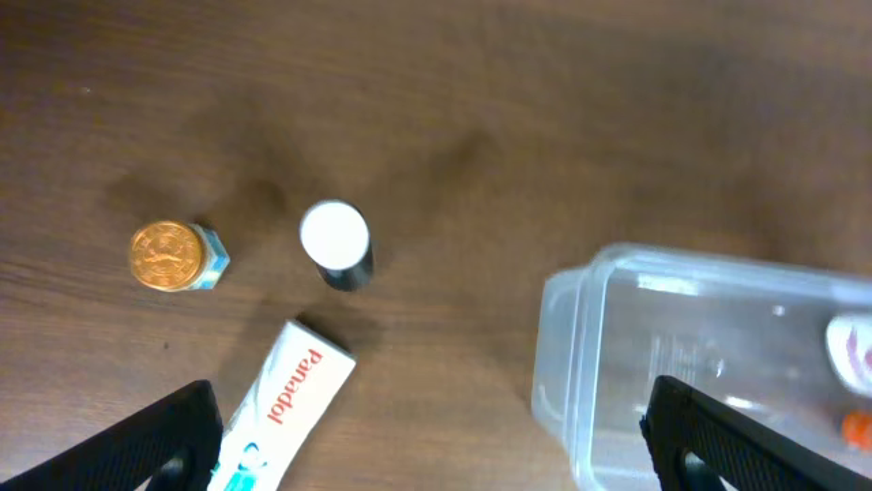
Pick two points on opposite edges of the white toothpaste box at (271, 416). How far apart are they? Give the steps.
Physical size ≈ 4.3 cm
Edges: (244, 401), (305, 436)
Size in pixels = √((305 - 244)² + (436 - 401)²) = 70 px
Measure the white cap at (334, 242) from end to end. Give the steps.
Physical size ≈ 3.1 cm
Edges: (334, 201), (334, 269)
Size in pixels = 269 - 201 = 68 px
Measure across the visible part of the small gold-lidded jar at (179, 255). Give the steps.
Physical size ≈ 3.8 cm
Edges: (179, 222), (179, 289)
Size in pixels = 289 - 222 = 67 px
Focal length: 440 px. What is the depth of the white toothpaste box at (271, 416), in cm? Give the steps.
Depth = focal length · physical size / size in pixels = 440 · 4.3 / 70 = 27.0 cm
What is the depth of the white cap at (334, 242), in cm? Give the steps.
Depth = focal length · physical size / size in pixels = 440 · 3.1 / 68 = 20.1 cm
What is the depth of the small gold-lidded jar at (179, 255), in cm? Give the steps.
Depth = focal length · physical size / size in pixels = 440 · 3.8 / 67 = 25.0 cm
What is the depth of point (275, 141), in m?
0.313
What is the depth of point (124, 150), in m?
0.298
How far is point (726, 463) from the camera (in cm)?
7.1
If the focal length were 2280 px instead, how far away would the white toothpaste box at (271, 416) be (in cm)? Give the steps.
Depth = focal length · physical size / size in pixels = 2280 · 4.3 / 70 = 140.1 cm
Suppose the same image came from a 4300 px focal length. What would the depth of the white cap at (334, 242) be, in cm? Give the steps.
Depth = focal length · physical size / size in pixels = 4300 · 3.1 / 68 = 196.0 cm
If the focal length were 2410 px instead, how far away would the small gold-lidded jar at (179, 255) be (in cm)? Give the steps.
Depth = focal length · physical size / size in pixels = 2410 · 3.8 / 67 = 136.7 cm
